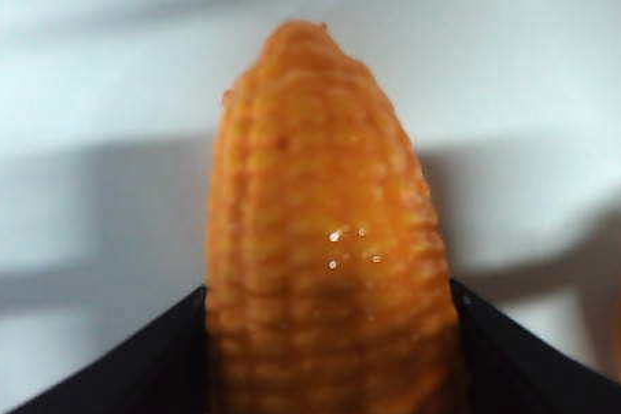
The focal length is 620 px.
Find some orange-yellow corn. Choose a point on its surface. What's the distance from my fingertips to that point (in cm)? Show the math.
Where the fingertips would meet: at (337, 326), depth ≈ 12.3 cm
Orange-yellow corn: at (339, 405), depth ≈ 9.5 cm
Ahead = object depth - fingertip depth = 9.5 - 12.3 = -2.8 cm
Right of the fingertips ≈ 0.0 cm
Down from the fingertips ≈ 0.5 cm
Total distance = √(ahead² + right² + down²) = √((-2.8)² + 0.0² + 0.5²) = 2.8 cm
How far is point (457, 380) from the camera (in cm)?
10.7
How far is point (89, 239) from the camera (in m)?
0.146
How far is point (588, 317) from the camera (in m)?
0.157
